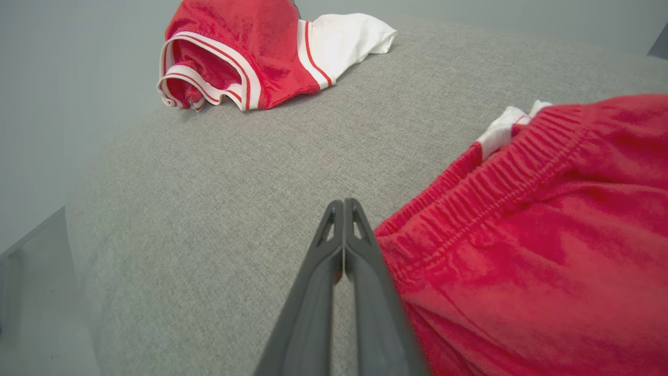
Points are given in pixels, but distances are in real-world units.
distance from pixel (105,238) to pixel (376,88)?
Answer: Best guess: 0.277 m.
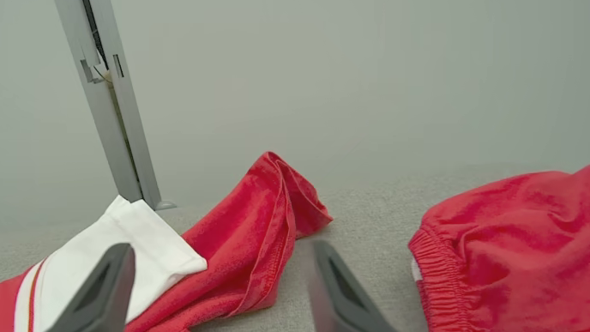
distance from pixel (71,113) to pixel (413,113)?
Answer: Best guess: 0.566 m.
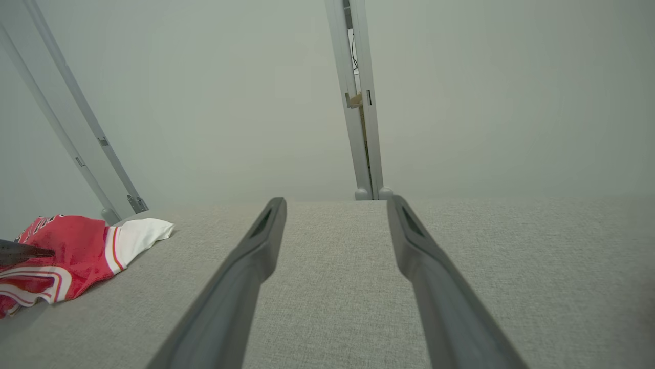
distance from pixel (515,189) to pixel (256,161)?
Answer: Best guess: 0.706 m.
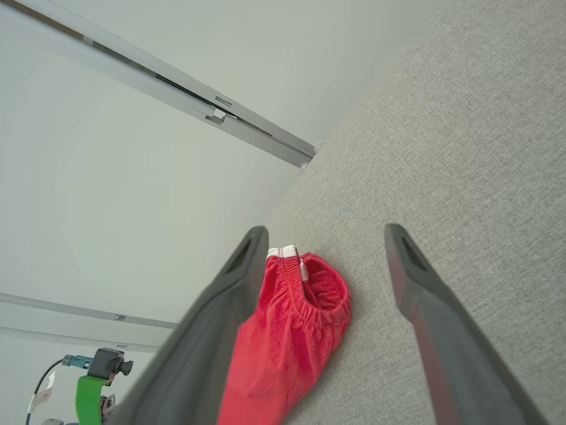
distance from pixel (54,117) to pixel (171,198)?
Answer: Best guess: 0.310 m.
